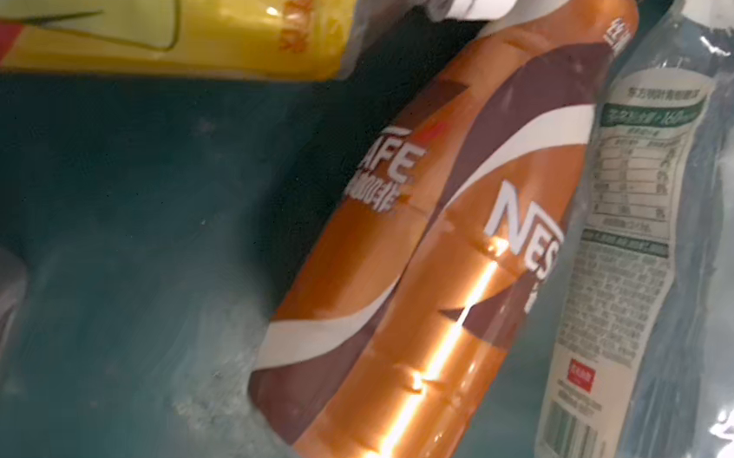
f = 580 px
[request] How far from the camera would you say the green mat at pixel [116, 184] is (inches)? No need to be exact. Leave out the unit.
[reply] 7
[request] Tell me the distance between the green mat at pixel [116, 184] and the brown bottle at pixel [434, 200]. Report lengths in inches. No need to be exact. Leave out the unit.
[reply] 4
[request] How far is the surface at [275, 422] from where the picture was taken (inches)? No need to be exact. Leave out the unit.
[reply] 6
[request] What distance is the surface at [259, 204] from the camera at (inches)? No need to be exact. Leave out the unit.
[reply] 7
